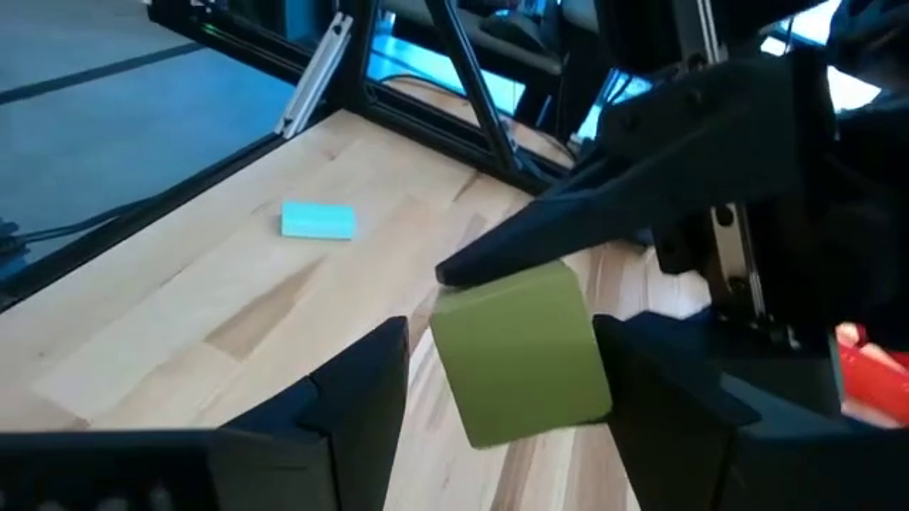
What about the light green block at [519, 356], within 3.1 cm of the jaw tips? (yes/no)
yes
